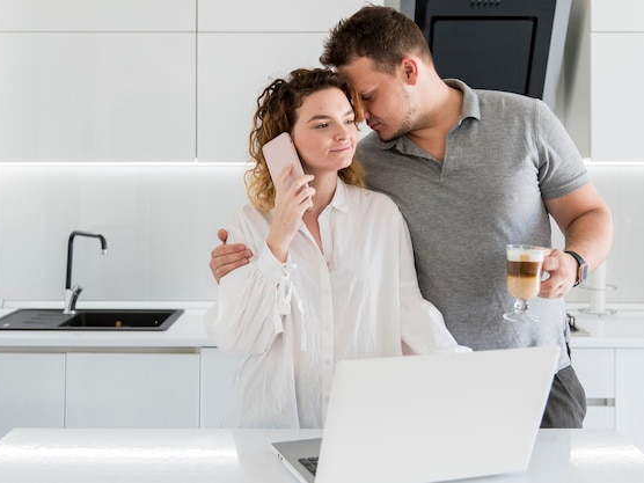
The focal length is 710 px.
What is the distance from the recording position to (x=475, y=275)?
5.76 feet

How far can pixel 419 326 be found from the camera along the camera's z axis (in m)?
1.63

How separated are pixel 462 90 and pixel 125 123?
4.56ft

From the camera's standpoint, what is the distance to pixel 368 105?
5.96 feet

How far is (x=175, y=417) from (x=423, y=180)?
1290 mm

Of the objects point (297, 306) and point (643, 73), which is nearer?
point (297, 306)

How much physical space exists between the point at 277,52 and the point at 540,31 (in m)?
0.99

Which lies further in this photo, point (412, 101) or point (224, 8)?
point (224, 8)

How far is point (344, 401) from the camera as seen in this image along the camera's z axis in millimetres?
1018

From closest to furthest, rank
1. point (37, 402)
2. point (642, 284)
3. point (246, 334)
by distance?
point (246, 334), point (37, 402), point (642, 284)

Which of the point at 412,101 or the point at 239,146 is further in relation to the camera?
the point at 239,146

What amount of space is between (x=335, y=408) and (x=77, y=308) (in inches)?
91.2

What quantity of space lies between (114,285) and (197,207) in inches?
19.9

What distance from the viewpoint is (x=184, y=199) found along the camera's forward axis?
3123 millimetres

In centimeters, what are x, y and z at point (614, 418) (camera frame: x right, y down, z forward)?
(103, 62, 250)

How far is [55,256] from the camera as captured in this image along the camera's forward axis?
3.11m

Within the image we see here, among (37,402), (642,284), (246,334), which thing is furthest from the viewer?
(642,284)

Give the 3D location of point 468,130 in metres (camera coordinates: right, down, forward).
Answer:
(0.37, -0.28, 1.81)

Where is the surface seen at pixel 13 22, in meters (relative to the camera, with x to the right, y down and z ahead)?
(-1.18, -0.83, 2.67)

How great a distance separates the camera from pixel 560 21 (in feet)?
8.74

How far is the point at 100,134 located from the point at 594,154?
74.7 inches

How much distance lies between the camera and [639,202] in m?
3.13

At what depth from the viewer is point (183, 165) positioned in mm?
3073
